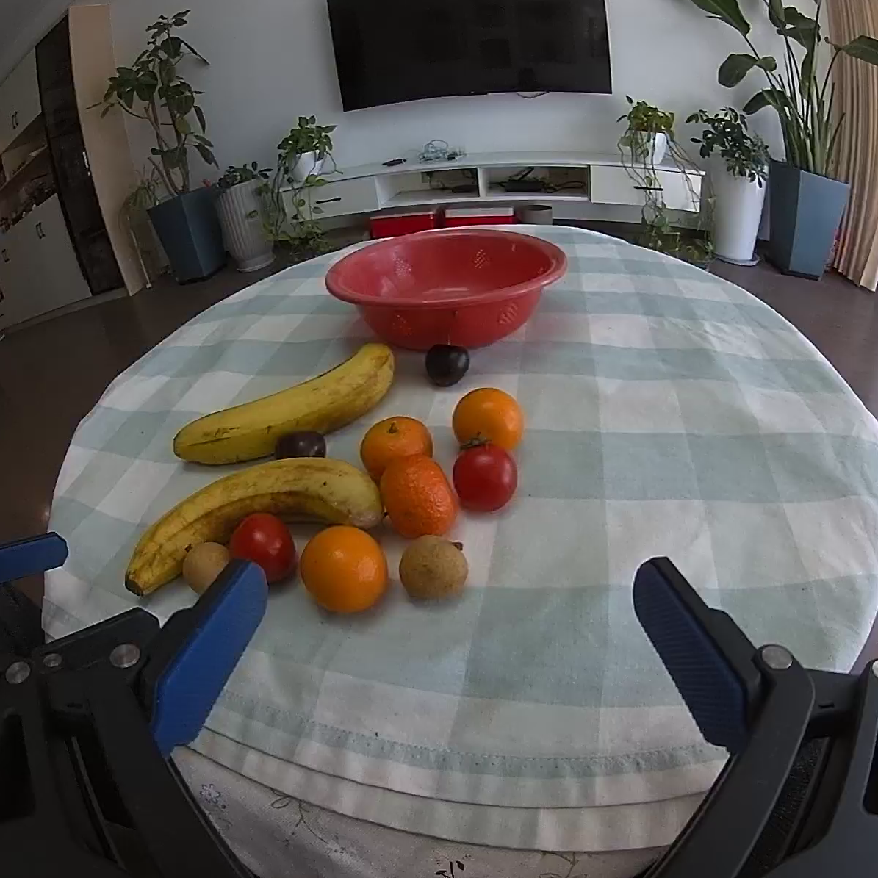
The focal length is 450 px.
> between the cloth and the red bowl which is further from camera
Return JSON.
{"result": "red bowl"}
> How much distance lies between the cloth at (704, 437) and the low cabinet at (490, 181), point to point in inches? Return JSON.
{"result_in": 84.5}
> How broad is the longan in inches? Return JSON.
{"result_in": 1.1}
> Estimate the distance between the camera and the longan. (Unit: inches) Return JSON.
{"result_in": 6.9}
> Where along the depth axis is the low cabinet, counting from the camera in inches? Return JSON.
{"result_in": 78.1}
